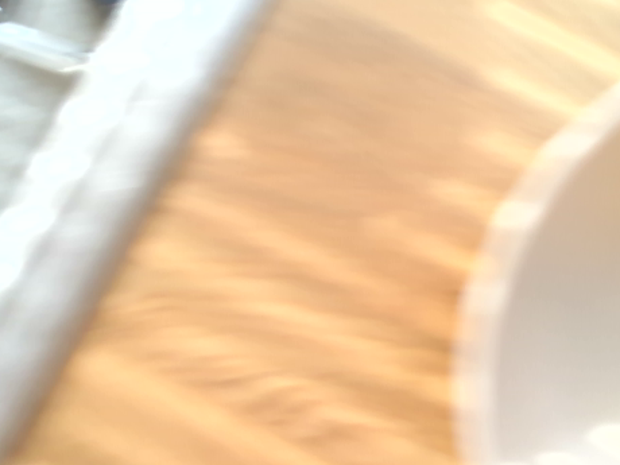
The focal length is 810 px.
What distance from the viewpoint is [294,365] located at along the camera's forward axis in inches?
12.51

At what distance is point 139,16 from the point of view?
31.0 cm

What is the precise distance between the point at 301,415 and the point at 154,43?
15.3 cm

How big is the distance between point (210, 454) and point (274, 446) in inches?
0.96

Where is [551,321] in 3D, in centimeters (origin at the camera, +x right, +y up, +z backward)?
(8.7, -3.2, -29.4)

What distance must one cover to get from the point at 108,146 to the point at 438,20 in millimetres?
138

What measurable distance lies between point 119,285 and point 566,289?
0.167 meters

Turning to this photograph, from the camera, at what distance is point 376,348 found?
1.044 ft

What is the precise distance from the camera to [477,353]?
22.9 centimetres

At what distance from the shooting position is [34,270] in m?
0.303

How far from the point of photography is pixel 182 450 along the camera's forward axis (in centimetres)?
31.5

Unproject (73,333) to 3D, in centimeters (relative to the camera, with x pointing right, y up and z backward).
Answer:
(-8.8, -3.8, -30.7)

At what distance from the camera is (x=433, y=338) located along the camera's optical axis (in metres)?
0.318

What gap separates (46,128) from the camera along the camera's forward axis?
0.513 meters

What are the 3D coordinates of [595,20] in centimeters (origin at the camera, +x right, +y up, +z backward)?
(11.3, 8.4, -32.5)

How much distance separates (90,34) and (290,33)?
0.237 m

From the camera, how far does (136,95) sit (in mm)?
308

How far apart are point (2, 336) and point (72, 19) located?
0.279m
